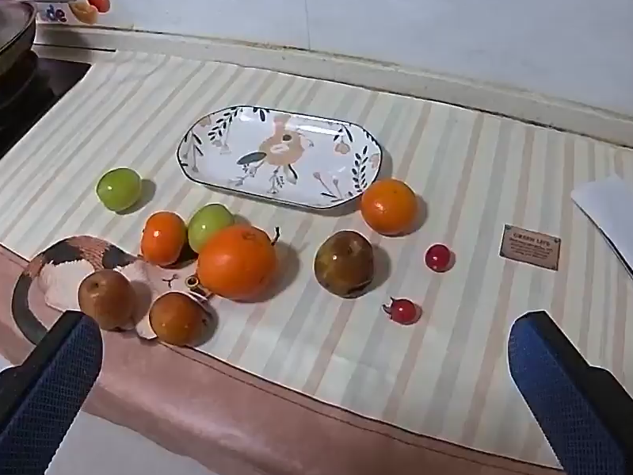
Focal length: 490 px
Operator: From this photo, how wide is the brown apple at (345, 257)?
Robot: 6.2 centimetres
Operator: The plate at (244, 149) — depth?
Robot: Roughly 69.7 centimetres.
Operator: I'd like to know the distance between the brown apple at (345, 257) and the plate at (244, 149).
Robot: Just about 26.3 centimetres.
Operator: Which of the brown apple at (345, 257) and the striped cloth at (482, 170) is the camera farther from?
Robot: That would be the striped cloth.
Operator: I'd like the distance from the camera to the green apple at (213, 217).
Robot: 55.9 centimetres from the camera.
